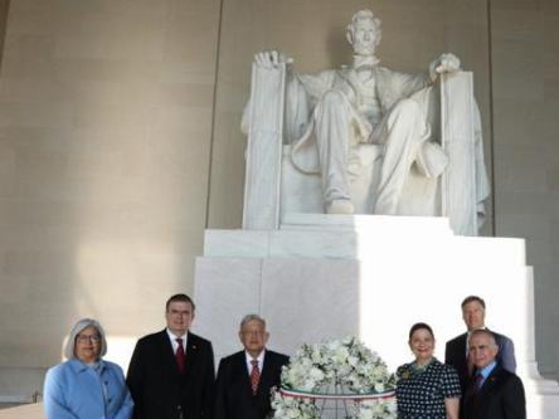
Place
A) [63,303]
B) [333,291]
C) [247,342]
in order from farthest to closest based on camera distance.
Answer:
[63,303] > [333,291] > [247,342]

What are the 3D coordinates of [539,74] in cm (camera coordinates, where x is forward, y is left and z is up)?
(948, -384, 199)

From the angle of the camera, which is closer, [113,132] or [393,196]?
[393,196]

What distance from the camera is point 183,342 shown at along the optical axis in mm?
3324

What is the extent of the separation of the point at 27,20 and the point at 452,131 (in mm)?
6541

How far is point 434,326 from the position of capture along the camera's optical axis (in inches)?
218

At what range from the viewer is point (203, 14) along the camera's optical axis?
10.1 meters

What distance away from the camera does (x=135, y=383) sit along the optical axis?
127 inches

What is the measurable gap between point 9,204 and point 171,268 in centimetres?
234

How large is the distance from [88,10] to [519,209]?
6773 mm

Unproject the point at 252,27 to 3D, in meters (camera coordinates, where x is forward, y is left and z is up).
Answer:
(10.03, 0.36, 2.66)

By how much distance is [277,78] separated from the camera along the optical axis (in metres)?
6.82

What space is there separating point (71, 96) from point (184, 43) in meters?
1.74

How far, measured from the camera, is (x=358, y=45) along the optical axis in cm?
732

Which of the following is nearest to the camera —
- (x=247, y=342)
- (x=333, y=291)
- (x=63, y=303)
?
(x=247, y=342)

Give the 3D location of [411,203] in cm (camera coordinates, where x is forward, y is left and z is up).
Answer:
(658, -134, 6)

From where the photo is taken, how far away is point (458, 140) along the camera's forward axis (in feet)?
21.5

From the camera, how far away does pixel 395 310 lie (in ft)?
18.4

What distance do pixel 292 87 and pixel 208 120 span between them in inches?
112

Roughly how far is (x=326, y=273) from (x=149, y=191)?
14.3 feet

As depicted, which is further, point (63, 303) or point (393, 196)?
point (63, 303)

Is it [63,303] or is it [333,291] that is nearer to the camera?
[333,291]

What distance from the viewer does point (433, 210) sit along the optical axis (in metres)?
6.54
